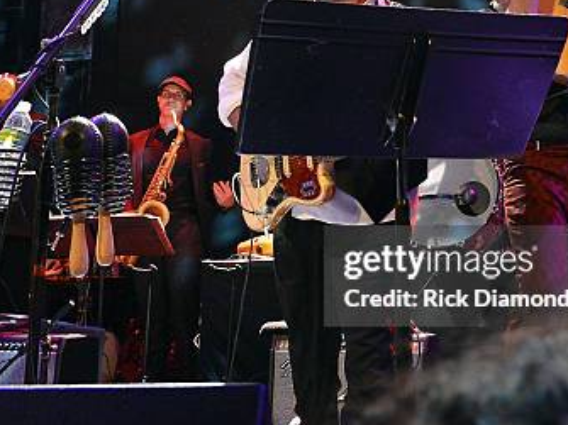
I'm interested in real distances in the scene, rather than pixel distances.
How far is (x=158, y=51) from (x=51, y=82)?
16.5 feet

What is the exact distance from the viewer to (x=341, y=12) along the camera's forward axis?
251 cm

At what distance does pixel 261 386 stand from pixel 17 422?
0.47 metres

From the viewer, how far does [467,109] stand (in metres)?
2.75

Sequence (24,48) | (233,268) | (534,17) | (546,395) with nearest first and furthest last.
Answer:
(546,395), (534,17), (233,268), (24,48)

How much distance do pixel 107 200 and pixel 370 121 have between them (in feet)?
4.97

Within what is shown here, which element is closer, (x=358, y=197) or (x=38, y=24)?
(x=358, y=197)

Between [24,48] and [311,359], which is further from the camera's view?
[24,48]

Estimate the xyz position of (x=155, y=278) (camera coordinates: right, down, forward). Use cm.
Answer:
(-96, 49, 720)

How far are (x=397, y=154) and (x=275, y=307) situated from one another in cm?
267

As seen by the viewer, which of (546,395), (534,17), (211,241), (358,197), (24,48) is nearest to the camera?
(546,395)

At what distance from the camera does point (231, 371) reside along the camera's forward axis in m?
5.39

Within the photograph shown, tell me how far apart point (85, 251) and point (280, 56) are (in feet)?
5.31

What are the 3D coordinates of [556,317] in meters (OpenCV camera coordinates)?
(0.96, 0.37, 3.52)

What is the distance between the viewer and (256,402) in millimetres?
1873

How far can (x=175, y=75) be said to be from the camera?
8.42 metres

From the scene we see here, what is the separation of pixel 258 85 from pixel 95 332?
3.36 meters

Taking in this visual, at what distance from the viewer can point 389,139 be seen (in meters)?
2.75

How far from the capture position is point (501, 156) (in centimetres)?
288

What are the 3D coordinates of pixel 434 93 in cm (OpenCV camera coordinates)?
(41, -33, 268)

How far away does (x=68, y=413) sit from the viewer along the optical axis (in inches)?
72.5

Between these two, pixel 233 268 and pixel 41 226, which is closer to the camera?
pixel 41 226

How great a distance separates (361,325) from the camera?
3.38 m
